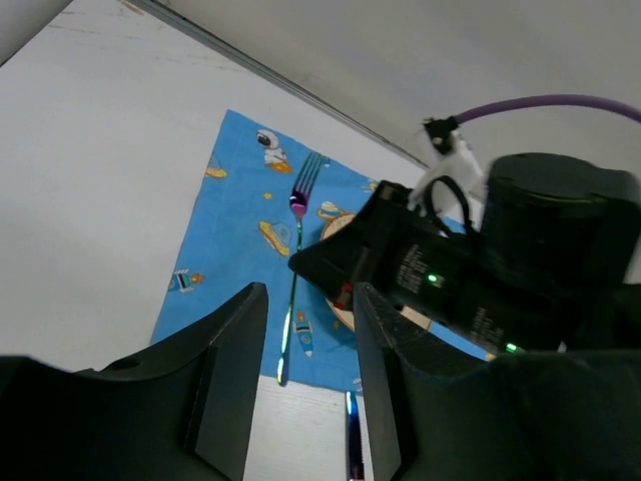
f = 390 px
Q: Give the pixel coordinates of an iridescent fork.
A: (x=298, y=215)
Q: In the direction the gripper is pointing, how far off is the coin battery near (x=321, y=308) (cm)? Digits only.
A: no coin battery in view
